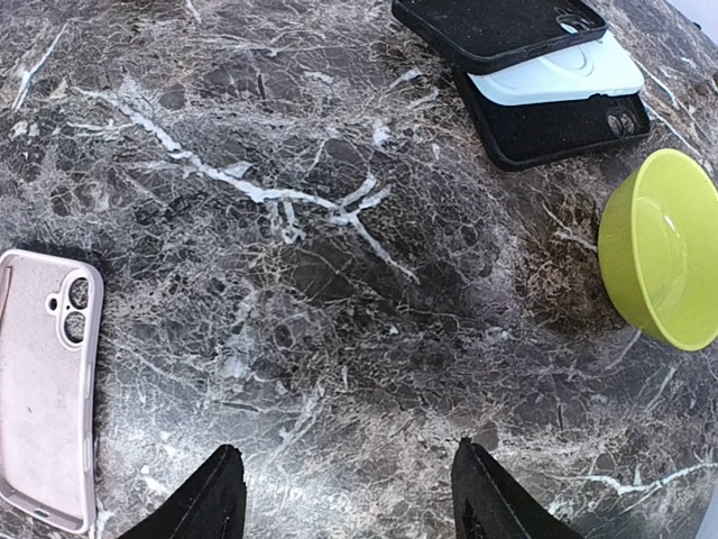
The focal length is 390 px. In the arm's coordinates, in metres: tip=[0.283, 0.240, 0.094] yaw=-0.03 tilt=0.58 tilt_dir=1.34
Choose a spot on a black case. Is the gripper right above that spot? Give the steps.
Black case: pixel (485, 36)
Where the gripper would land: (327, 401)
Offset right in the image ~ 0.082 m
Offset up in the image ~ 0.190 m
Image right, in the arm's axes = (cos(yaw), sin(yaw)) = (cos(-0.03), sin(-0.03)) = (1.000, -0.030)
Image up, in the arm's axes = (-sin(yaw), cos(yaw)) = (0.030, 1.000)
Move = offset right * image right + offset up * image up = 0.082 * (1.000, -0.030) + 0.190 * (0.030, 1.000) = (0.088, 0.188) m
New position = tip + move = (0.283, 0.240) + (0.088, 0.188) = (0.371, 0.428) m
Length of the move = sqrt(0.088**2 + 0.188**2) = 0.208 m
Lined up (within 0.02 m)? 0.208 >= 0.02, so no
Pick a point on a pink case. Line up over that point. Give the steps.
Pink case: pixel (46, 370)
Where the gripper would land: (327, 401)
Offset right in the image ~ -0.151 m
Offset up in the image ~ 0.006 m
Image right, in the arm's axes = (cos(yaw), sin(yaw)) = (cos(-0.03), sin(-0.03)) = (1.000, -0.030)
Image up, in the arm's axes = (-sin(yaw), cos(yaw)) = (0.030, 1.000)
Move = offset right * image right + offset up * image up = -0.151 * (1.000, -0.030) + 0.006 * (0.030, 1.000) = (-0.151, 0.011) m
New position = tip + move = (0.283, 0.240) + (-0.151, 0.011) = (0.132, 0.251) m
Length of the move = sqrt((-0.151)**2 + 0.011**2) = 0.151 m
Lined up to begin with (within 0.02 m)? 0.151 >= 0.02, so no
